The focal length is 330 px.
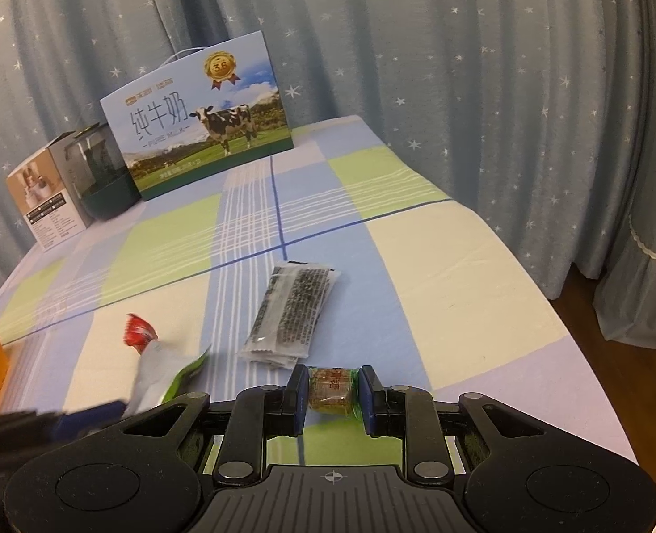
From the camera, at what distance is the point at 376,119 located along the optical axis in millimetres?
704

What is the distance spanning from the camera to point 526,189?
888mm

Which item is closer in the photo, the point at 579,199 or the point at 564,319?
the point at 579,199

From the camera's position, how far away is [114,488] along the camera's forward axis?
4.1cm

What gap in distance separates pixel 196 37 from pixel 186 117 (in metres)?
0.257

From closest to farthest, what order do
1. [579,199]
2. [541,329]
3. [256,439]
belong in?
[256,439] < [541,329] < [579,199]

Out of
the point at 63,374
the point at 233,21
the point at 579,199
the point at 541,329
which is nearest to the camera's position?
the point at 541,329

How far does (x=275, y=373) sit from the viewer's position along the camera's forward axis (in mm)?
200

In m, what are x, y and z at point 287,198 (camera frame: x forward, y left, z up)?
(0.373, 0.046, 0.077)

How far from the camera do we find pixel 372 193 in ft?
1.119

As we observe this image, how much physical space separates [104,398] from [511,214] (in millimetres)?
1116

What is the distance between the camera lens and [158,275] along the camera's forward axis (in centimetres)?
31.9

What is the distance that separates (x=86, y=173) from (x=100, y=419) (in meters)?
0.484

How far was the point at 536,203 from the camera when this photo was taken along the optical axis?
0.893 meters

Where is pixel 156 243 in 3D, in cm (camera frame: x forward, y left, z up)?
(37.5, 21.1, 3.2)

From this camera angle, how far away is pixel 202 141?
480 millimetres

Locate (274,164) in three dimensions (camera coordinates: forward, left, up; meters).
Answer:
(0.475, 0.078, 0.151)

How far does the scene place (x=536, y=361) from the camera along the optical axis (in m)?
0.163

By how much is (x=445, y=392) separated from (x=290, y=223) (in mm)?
223

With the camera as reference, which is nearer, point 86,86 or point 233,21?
point 233,21

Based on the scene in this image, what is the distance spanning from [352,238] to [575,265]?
1.340m

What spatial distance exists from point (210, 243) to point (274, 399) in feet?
0.911

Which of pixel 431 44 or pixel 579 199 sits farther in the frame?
pixel 579 199
